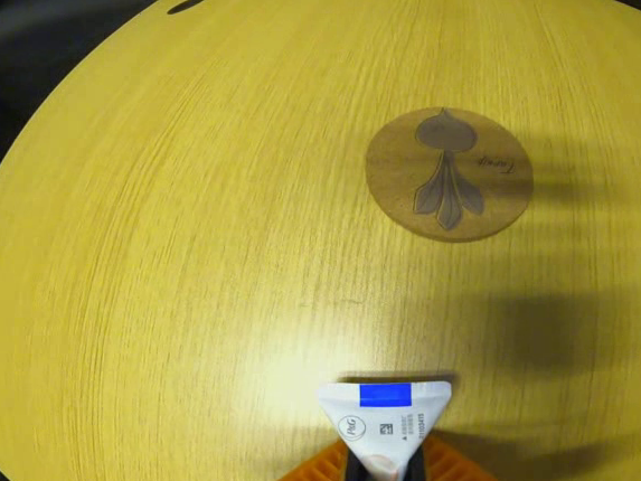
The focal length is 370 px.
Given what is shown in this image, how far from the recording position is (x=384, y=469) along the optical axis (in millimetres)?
109

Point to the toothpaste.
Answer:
[384, 431]

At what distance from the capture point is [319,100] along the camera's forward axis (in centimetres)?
20.8

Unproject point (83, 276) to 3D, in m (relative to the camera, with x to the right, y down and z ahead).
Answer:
(-0.164, 0.018, 0.205)

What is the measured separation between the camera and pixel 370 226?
173 mm

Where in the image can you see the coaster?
[449, 175]

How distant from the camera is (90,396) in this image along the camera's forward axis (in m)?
0.177

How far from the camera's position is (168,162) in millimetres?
216

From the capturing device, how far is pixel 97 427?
0.169 metres

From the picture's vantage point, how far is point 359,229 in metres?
0.173

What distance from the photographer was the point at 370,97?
0.203 meters
